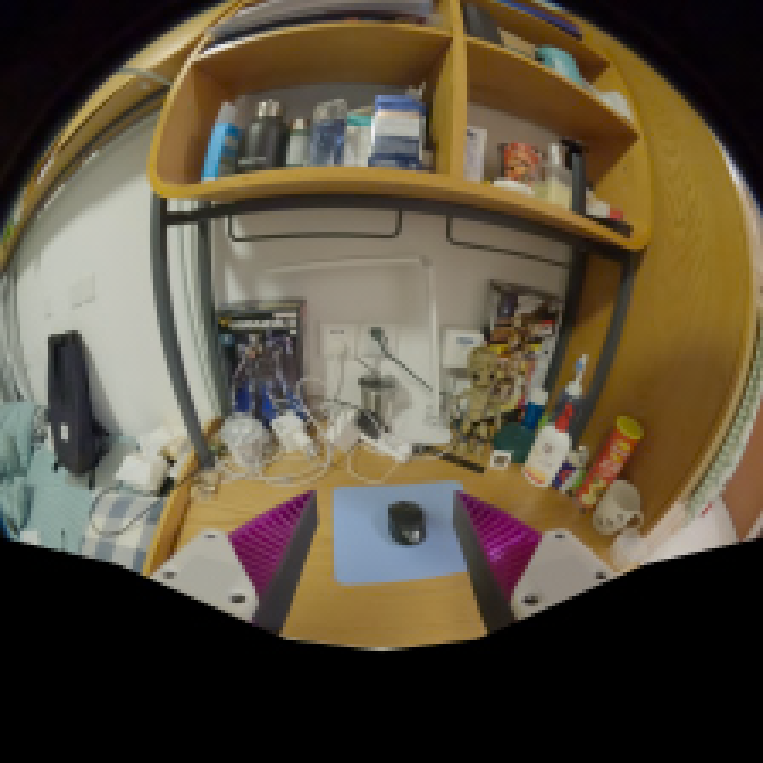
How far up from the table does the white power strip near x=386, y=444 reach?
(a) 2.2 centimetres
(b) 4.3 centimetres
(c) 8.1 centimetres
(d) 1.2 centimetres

b

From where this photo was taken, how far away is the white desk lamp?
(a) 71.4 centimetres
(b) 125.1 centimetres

a

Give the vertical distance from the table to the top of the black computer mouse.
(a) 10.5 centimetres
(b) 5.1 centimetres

b

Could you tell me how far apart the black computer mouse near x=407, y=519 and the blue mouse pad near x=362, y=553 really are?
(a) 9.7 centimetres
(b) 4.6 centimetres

a

